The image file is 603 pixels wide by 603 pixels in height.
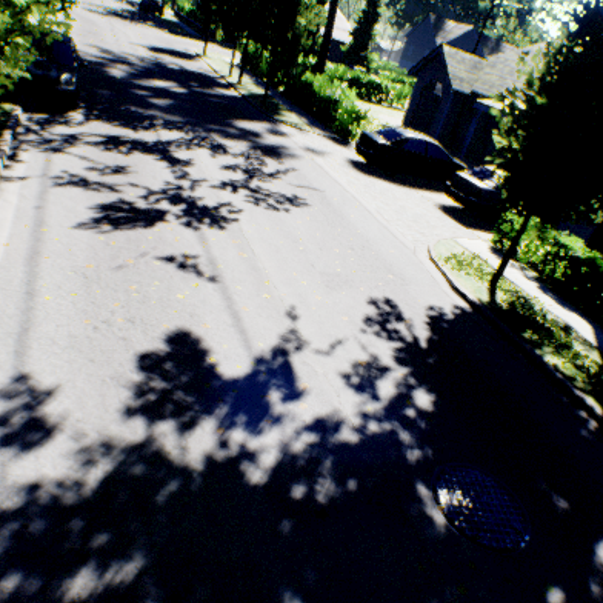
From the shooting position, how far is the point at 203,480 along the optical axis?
4.85 meters

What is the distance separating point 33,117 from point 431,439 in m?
12.8

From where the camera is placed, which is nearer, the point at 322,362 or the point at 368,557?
the point at 368,557

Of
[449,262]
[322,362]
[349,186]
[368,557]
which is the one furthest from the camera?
[349,186]

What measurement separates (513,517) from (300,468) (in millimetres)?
2483

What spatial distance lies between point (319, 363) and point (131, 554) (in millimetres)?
3549

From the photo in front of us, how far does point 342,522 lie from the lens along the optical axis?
4.84m

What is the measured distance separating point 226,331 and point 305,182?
343 inches

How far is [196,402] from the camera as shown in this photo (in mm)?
5737

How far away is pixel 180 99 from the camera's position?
66.1ft

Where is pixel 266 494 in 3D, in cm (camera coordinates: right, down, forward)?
(-33, 190, 490)

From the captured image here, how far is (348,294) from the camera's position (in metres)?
9.15

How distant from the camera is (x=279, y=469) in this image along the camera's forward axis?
5.20m

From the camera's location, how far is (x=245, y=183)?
13.1m

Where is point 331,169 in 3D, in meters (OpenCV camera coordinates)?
(1.06, -4.54, 16.85)

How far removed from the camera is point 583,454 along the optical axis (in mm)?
6838

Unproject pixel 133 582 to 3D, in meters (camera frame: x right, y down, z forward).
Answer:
(-1.29, 2.16, 3.89)

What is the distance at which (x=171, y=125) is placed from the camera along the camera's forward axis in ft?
53.1

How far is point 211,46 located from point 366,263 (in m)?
40.0

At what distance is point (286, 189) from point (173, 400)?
29.6ft

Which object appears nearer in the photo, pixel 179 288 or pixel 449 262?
pixel 179 288

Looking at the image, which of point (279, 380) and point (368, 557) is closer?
point (368, 557)

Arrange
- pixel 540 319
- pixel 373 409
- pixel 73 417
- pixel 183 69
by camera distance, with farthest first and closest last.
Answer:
pixel 183 69 > pixel 540 319 > pixel 373 409 > pixel 73 417
